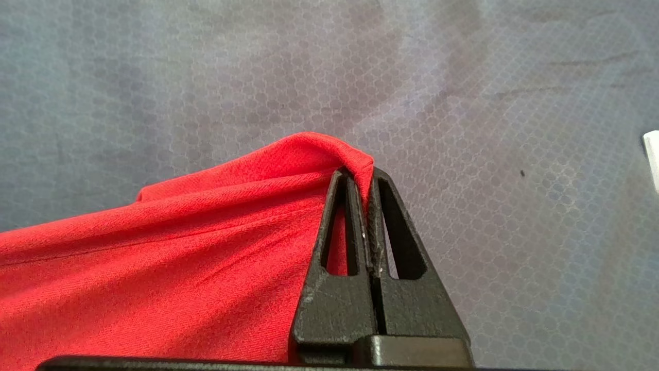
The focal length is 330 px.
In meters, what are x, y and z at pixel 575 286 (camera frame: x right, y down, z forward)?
(0.130, 0.053, 0.172)

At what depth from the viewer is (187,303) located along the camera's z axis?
0.135 meters

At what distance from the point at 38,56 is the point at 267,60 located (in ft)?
0.372

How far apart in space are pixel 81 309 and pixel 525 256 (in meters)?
0.206

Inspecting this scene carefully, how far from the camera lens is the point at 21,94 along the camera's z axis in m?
0.155

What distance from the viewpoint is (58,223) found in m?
0.136

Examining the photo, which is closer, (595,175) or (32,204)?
(32,204)

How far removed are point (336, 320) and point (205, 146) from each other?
122 mm

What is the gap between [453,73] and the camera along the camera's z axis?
0.718 ft

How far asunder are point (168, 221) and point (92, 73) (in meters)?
0.094

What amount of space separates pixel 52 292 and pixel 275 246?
0.087 metres

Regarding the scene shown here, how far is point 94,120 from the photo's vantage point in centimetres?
15.7

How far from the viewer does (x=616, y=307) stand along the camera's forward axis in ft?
0.565

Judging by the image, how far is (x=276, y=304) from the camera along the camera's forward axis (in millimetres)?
138

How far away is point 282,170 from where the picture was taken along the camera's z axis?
0.151 metres

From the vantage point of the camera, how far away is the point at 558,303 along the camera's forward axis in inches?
6.58

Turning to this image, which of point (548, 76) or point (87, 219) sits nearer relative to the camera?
point (87, 219)

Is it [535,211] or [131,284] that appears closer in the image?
[131,284]

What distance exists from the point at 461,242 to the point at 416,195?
0.033 m

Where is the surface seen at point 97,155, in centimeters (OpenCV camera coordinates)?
(-10.7, -1.4, 15.1)

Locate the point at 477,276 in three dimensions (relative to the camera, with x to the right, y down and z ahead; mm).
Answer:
(74, 45, 165)
